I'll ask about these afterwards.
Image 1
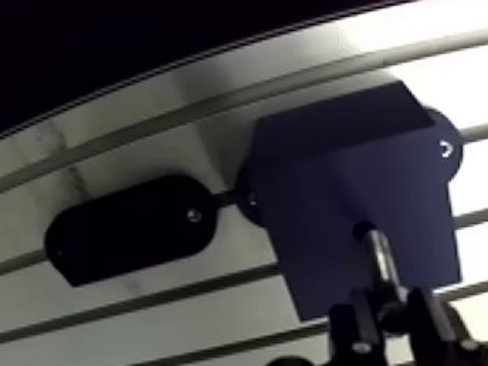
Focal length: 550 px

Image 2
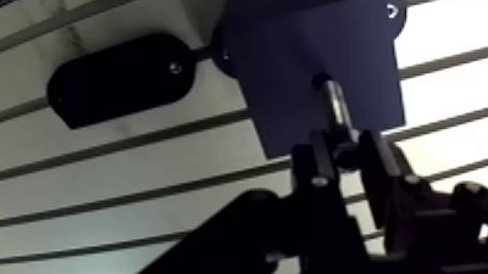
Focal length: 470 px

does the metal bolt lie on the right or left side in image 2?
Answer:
right
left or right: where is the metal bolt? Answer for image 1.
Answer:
right
